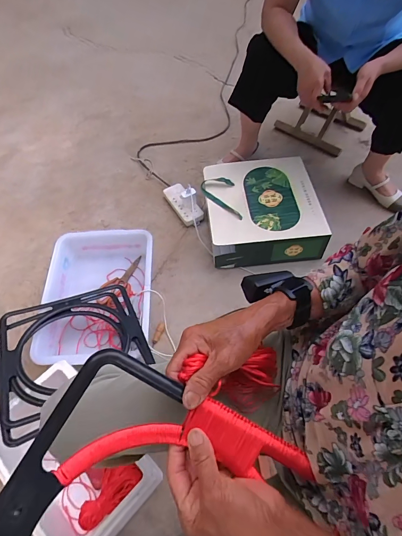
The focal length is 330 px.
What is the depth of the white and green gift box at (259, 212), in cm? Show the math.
Endpoints: (207, 215), (324, 215)
True span ≈ 39.3 cm
Span in the image = 324 − 207 = 117 px
Distance from the camera = focal length × true span ÷ span in the image = 330 × 39.3 ÷ 117 = 110.8 cm
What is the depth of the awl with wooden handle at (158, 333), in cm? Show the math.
Endpoints: (163, 323), (152, 346)
True span ≈ 7.4 cm
Span in the image = √((163 − 152)² + (346 − 323)²) = 25 px
Distance from the camera = focal length × true span ÷ span in the image = 330 × 7.4 ÷ 25 = 97.7 cm
